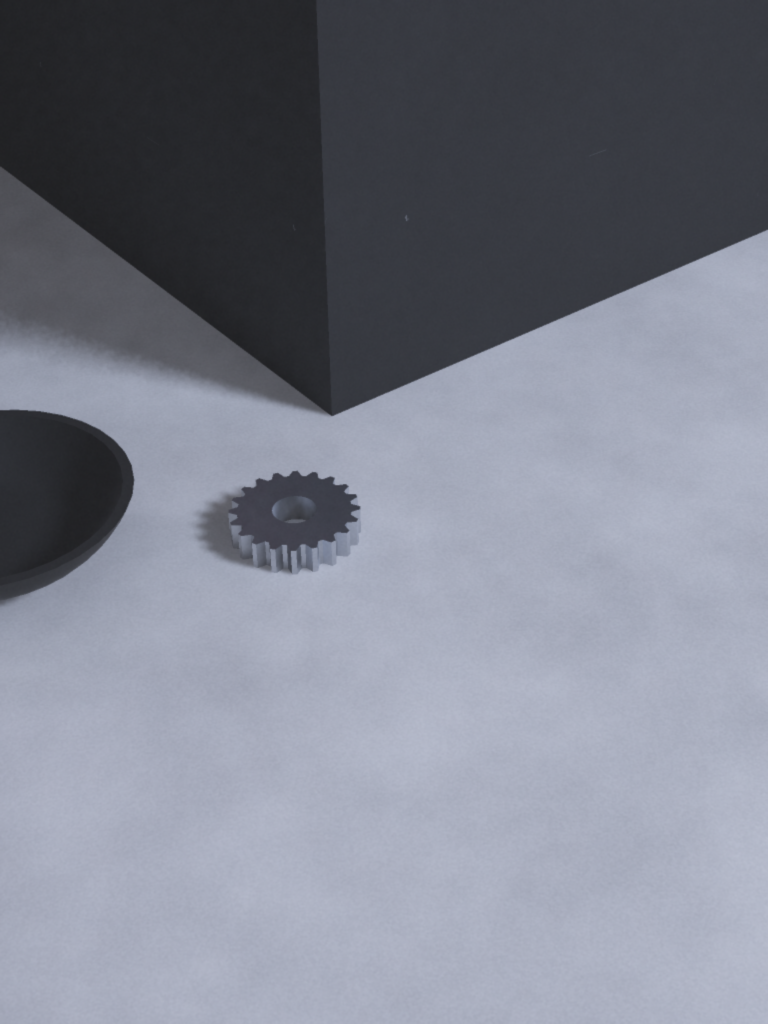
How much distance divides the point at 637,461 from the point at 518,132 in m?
0.103

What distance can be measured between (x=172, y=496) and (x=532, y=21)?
16.8cm

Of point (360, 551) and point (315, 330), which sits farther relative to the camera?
point (315, 330)

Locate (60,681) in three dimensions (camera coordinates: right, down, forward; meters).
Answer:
(-0.079, 0.041, 0.395)

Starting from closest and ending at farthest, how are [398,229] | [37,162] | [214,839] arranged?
[214,839] < [398,229] < [37,162]

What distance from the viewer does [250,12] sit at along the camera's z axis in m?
0.435

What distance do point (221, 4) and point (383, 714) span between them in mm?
202

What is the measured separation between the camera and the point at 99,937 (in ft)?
1.096

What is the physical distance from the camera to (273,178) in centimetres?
45.9

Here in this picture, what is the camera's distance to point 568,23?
46.6cm

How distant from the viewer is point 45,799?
0.364m

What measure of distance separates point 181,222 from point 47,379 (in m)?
0.066

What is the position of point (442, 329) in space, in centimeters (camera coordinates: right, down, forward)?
(1.8, -5.6, 49.6)

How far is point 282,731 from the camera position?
38.0 centimetres

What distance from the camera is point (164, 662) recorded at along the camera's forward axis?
0.400 m

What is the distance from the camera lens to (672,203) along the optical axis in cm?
53.5

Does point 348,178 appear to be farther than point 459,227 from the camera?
No

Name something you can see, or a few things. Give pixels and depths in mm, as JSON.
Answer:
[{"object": "gear", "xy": [295, 540], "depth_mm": 425}]
